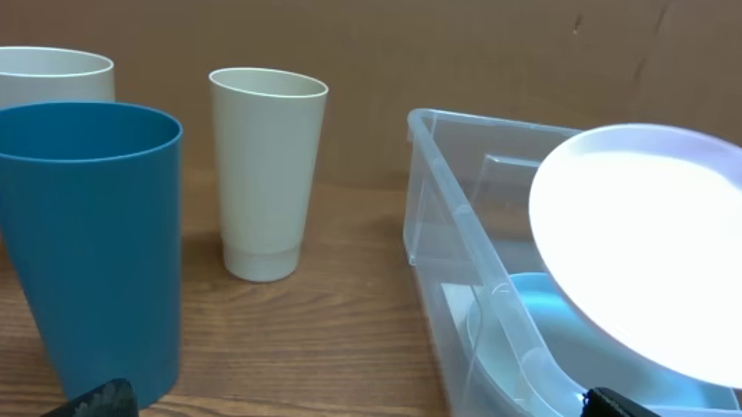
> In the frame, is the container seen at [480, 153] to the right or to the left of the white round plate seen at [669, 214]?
Left
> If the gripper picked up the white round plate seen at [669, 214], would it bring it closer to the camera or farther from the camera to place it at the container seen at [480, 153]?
Farther
